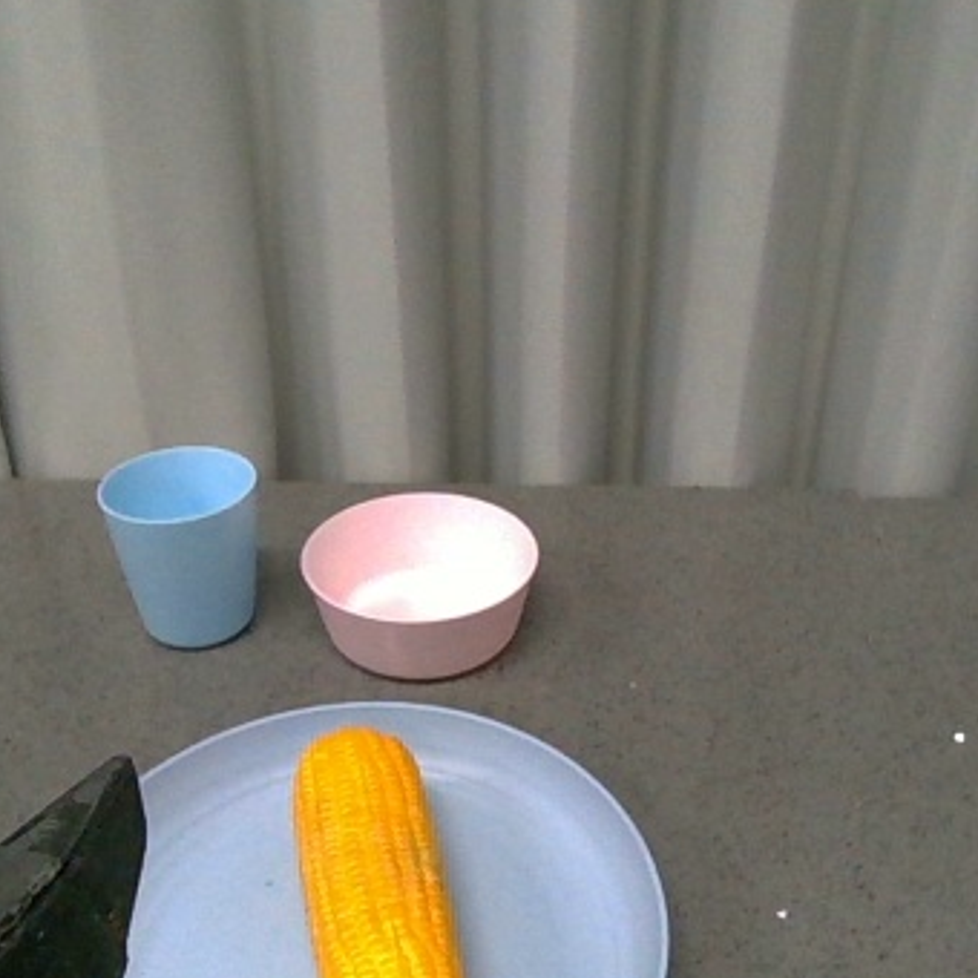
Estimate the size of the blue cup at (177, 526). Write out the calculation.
True size ≈ 10.4 cm
Edge pixels: (175, 447), (181, 645)
Size in pixels = √((181 − 175)² + (645 − 447)²) = 198 px
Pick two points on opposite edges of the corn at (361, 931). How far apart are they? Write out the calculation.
True size ≈ 4.7 cm
Edge pixels: (311, 941), (450, 915)
Size in pixels = √((450 − 311)² + (941 − 915)²) = 141 px
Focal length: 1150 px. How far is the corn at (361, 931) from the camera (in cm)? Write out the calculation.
Depth = focal length × true size ÷ size in pixels = 1150 × 4.7 ÷ 141 = 38.3 cm
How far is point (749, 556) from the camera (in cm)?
66.4
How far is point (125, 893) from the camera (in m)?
0.10
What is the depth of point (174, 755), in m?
0.52
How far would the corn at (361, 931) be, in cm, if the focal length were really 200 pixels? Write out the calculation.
Depth = focal length × true size ÷ size in pixels = 200 × 4.7 ÷ 141 = 6.7 cm
